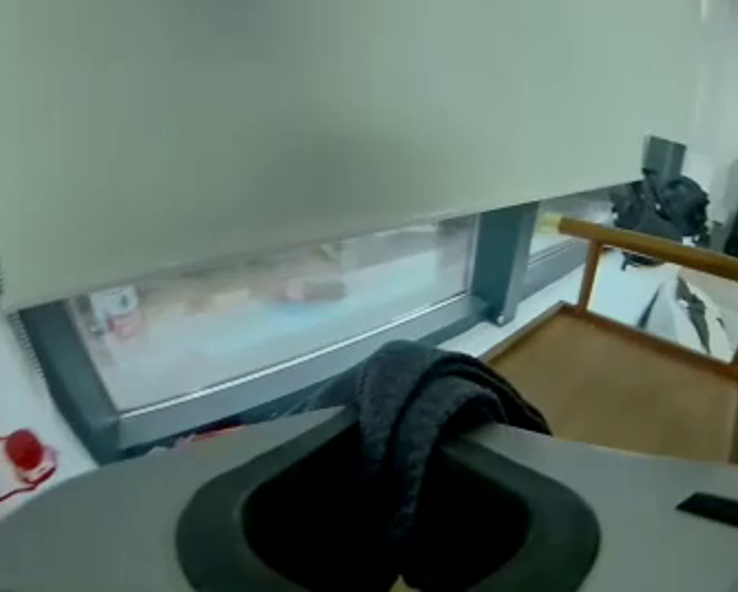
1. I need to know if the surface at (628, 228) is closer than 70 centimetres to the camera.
No.
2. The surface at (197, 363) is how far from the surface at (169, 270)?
About 36.7 centimetres.
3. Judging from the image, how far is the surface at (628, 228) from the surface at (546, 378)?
About 129.1 centimetres.
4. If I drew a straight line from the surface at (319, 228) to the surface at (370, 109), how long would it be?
About 16.1 centimetres.
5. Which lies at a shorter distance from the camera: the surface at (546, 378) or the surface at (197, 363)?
The surface at (546, 378).
